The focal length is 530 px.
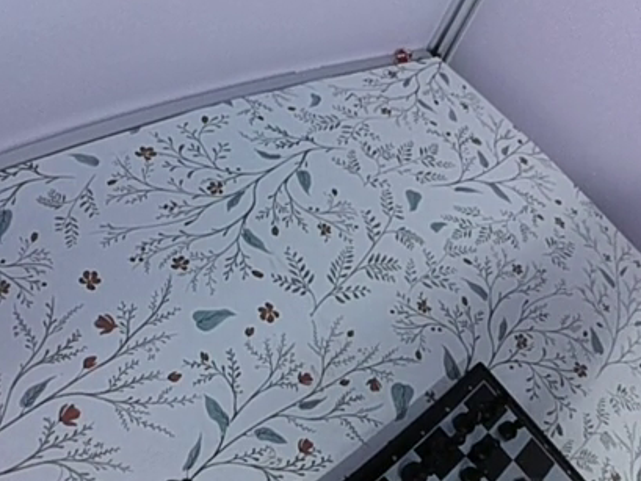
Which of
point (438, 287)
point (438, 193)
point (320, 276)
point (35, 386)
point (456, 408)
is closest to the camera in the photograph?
point (35, 386)

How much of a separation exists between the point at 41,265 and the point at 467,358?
14.21 inches

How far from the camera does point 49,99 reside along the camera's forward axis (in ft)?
1.453

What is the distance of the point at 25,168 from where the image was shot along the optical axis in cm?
42.3

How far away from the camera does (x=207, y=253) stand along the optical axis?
43.3cm

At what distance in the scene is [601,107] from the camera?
0.661 m

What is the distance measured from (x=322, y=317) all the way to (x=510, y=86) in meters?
0.532

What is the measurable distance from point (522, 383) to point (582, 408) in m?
0.072

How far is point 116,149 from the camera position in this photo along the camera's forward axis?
47.0 cm

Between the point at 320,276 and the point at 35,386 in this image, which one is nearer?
the point at 35,386

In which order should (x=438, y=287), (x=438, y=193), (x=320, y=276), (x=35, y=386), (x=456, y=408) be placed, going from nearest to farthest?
(x=35, y=386) < (x=456, y=408) < (x=320, y=276) < (x=438, y=287) < (x=438, y=193)

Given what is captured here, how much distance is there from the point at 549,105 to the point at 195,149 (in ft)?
1.712

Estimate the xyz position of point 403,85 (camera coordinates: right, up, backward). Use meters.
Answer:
(0.109, 0.207, -0.687)

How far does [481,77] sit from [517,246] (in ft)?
1.178

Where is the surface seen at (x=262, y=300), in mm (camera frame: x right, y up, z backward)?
(-46, -47, -422)

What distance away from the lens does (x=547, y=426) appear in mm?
426

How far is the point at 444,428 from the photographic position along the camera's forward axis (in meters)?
0.382

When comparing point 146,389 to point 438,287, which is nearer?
point 146,389

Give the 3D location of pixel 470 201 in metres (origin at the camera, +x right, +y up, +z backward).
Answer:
(0.167, 0.044, -0.579)

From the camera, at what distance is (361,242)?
492 millimetres

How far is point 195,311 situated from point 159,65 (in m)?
0.262

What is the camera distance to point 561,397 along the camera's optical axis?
1.479 feet
